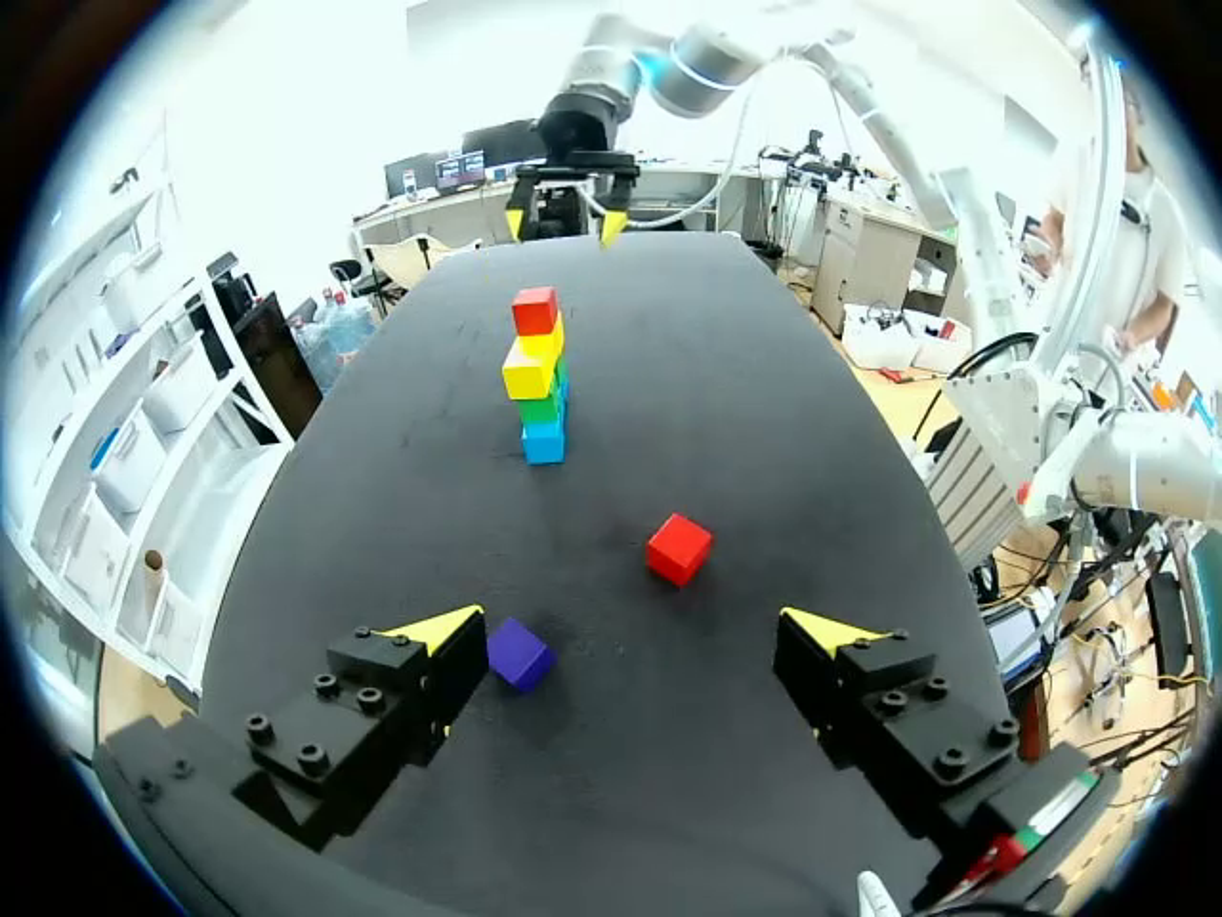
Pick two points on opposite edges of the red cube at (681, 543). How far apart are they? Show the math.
True size ~ 3.9 cm
Edges: (661, 574), (694, 524)
Size in pixels = sqrt((694 - 661)**2 + (574 - 524)**2) = 60 px
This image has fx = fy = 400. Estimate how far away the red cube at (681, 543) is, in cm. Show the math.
Distance from the camera = focal length * true size / size in pixels = 400 * 3.9 / 60 = 26.0 cm
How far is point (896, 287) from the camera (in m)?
1.673
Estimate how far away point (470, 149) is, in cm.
205.1
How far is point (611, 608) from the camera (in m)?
0.251
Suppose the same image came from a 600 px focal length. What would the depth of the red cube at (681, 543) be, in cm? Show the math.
Distance from the camera = focal length * true size / size in pixels = 600 * 3.9 / 60 = 39.0 cm
